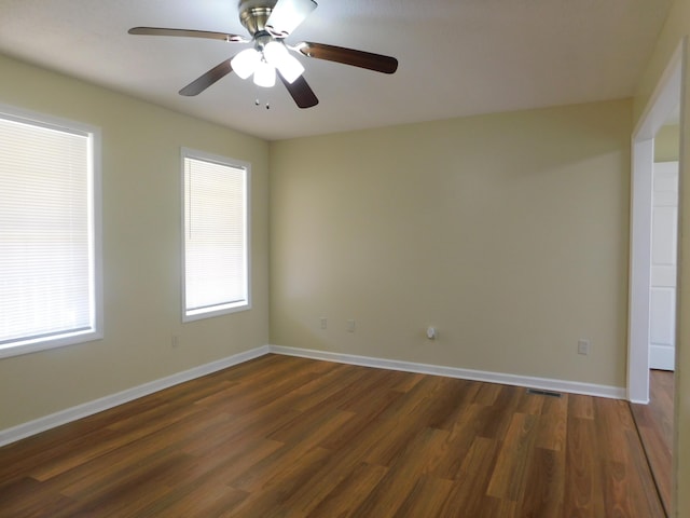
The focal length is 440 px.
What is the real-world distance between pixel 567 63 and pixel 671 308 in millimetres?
3082

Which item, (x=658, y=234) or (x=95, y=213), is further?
(x=658, y=234)

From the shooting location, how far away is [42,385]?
3.10 metres

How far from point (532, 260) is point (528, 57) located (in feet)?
5.99

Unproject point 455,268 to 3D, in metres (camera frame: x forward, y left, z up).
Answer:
(4.33, -1.08, -0.09)

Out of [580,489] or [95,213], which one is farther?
[95,213]

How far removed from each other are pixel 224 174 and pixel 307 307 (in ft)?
5.69

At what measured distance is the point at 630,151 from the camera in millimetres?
3656

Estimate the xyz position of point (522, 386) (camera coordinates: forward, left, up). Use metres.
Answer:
(4.04, -1.62, -1.17)

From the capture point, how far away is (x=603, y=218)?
3775mm

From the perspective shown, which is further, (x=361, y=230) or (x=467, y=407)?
(x=361, y=230)

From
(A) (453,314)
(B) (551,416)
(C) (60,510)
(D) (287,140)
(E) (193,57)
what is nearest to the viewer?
(C) (60,510)

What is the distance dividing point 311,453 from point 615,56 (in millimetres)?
3174

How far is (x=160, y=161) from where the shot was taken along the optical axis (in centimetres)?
394

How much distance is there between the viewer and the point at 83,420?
328 centimetres

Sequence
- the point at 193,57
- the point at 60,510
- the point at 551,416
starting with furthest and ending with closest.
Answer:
the point at 551,416 → the point at 193,57 → the point at 60,510

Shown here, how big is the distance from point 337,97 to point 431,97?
78 cm

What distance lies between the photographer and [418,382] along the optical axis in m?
4.19

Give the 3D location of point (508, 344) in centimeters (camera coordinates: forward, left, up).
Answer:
(414, -153, -80)

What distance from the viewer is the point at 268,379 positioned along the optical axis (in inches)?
169

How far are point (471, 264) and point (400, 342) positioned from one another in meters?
1.10

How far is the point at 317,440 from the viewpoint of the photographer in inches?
116

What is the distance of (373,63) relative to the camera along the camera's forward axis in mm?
2135
